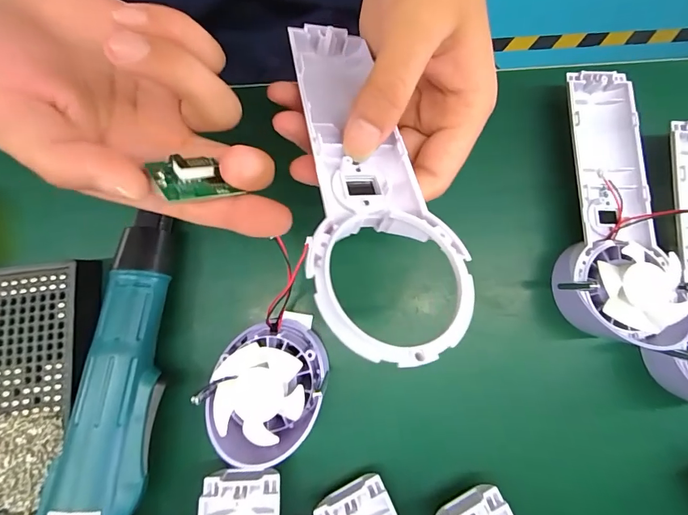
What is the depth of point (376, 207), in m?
0.16
